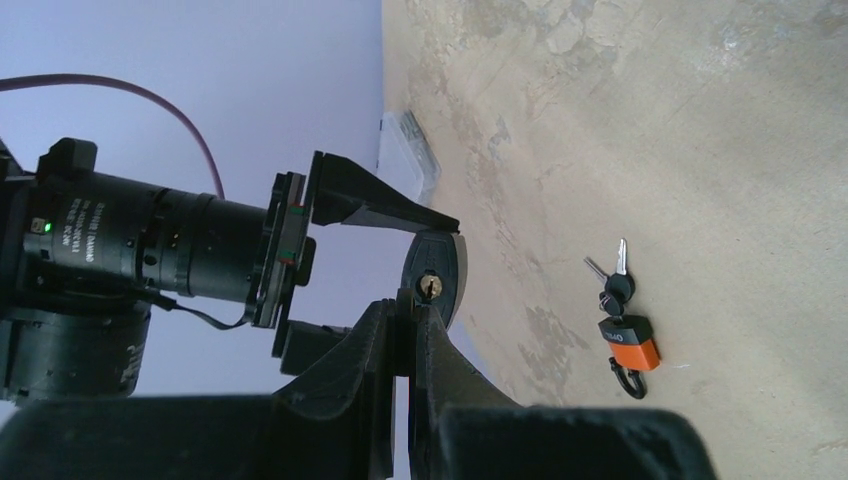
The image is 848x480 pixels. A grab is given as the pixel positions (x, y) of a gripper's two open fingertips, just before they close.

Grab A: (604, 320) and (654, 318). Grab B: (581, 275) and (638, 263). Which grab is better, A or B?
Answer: A

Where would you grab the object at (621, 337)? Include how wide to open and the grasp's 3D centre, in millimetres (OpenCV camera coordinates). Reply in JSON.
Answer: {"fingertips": [[593, 307], [653, 305]], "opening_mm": 78, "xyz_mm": [168, 56, 379]}

